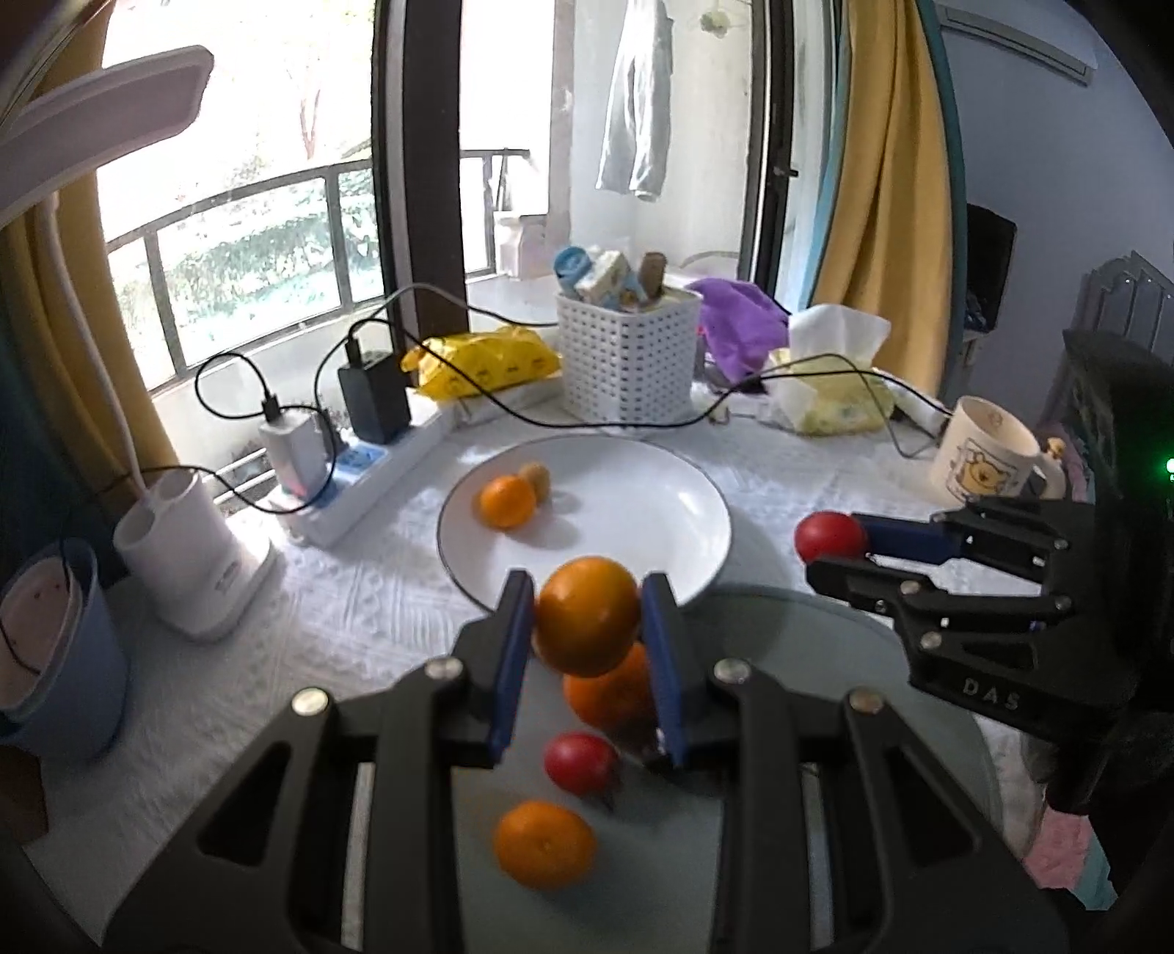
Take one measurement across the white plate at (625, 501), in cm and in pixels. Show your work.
Physical size: about 17.8 cm
Opposite edges: (438, 523), (730, 517)
Apparent size = sqrt((730 - 438)^2 + (523 - 517)^2) = 292 px
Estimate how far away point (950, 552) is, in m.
0.139
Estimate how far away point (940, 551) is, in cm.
14.3
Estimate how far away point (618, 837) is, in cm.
14.3
